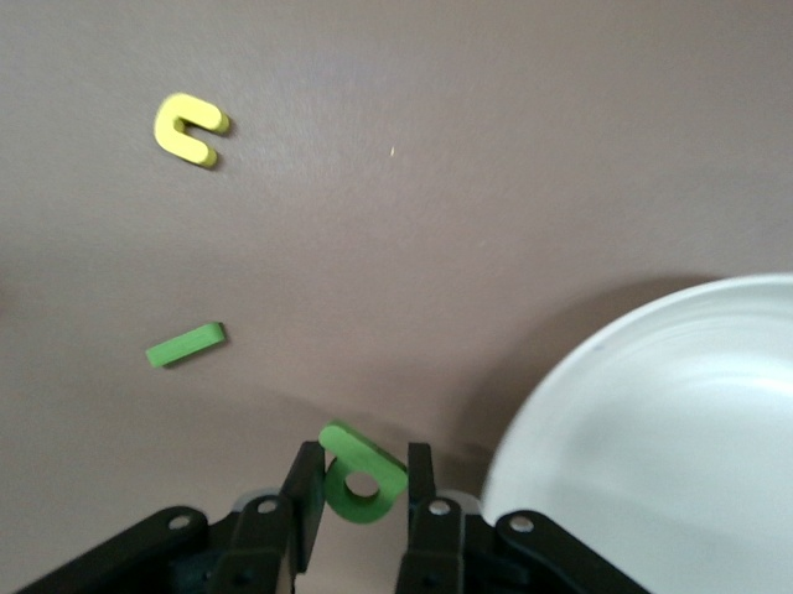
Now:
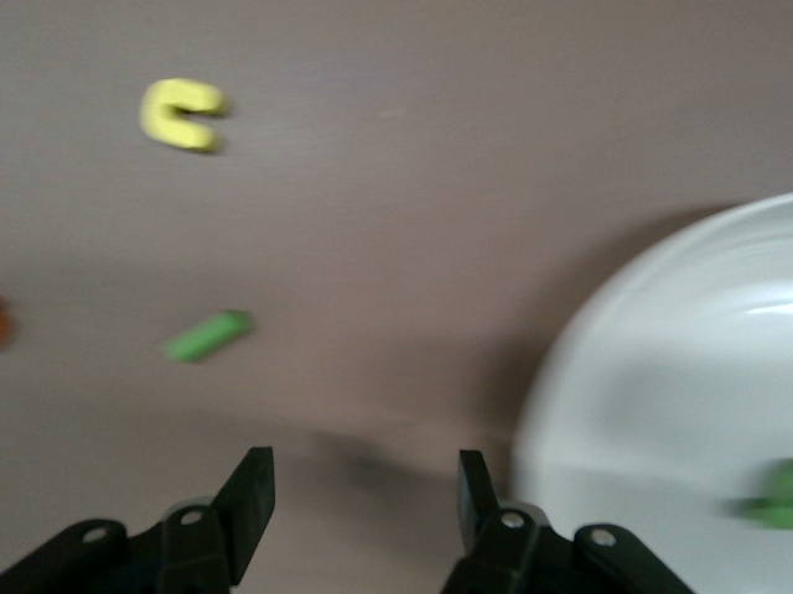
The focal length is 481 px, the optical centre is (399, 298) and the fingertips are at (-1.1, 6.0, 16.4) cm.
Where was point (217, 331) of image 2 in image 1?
[197, 340]
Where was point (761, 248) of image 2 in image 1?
[719, 321]
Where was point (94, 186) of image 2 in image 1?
[96, 186]
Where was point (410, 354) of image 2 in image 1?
[391, 378]
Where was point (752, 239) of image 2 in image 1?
[712, 312]
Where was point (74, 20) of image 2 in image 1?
[96, 26]
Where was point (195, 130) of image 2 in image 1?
[198, 145]
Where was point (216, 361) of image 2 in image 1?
[192, 369]
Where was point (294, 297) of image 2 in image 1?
[276, 315]
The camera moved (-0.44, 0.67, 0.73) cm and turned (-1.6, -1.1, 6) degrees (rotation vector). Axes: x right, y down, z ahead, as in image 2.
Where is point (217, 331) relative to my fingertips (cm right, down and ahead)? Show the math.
In image 1: (197, 340)
Lens distortion: small
Without the rotation = (197, 340) rotated by (1.6, 1.1, -6) degrees = (213, 346)
Parallax in y = 346 - 331 = 15 px
Pixels from centre = 346 - 298 = 48 px
Depth = (focal length × move down - pixels from centre × move ahead) / parallax = (481 × 0.67 - 48 × 0.73) / 15 = (322.27 - 35.04) / 15 = 287.23 / 15 = 19.1 cm
Right of the camera = (x - centre x) × depth / focal length = (217 - 399) × 19.1 / 481 = -7.2 cm
Down from the camera = (y - centre y) × depth / focal length = (331 - 298) × 19.1 / 481 = 1.3 cm
From the fingertips = (right, down, depth) - fingertips = (-7.2, 1.3, 19.1) - (-1.1, 6.0, 16.4) = (-6.1, -4.7, 2.7) cm
Between the fingers? no
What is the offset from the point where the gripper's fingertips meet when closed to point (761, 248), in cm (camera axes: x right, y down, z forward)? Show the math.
In image 1: (719, 321)
Lens distortion: small
Without the rotation = (719, 321) rotated by (1.6, 1.1, -6) degrees = (732, 273)
Parallax in x = 732 - 761 = -29 px
Pixels from centre = 732 - 399 = 333 px
Depth = (focal length × move right - pixels from centre × move ahead) / parallax = (481 × (-0.44) - 333 × 0.73) / (-29) = (-211.64 - 243.09) / (-29) = -454.73 / (-29) = 15.7 cm
Right of the camera ≈ 12.0 cm
Down from the camera ≈ -1.7 cm
From the fingertips = (right, down, depth) - fingertips = (12.0, -1.7, 15.7) - (-1.1, 6.0, 16.4) = (13.1, -7.7, -0.7) cm
Between the fingers? no
